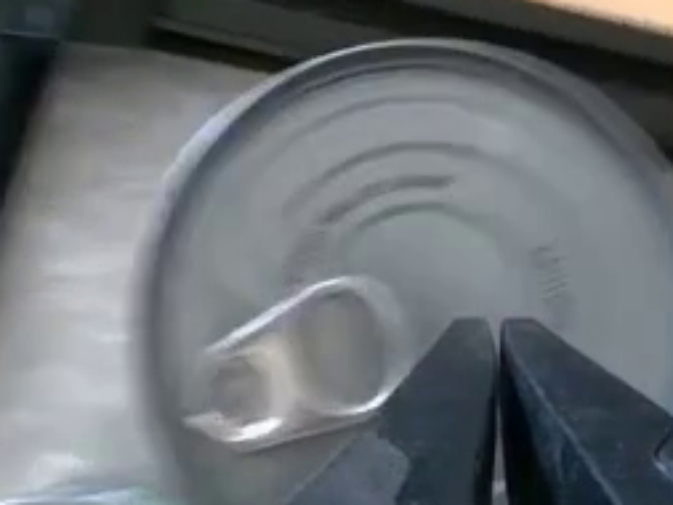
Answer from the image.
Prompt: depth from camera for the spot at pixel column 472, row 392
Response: 3.2 inches

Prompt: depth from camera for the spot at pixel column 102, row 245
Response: 6.1 inches

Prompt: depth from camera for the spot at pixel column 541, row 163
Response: 5.0 inches

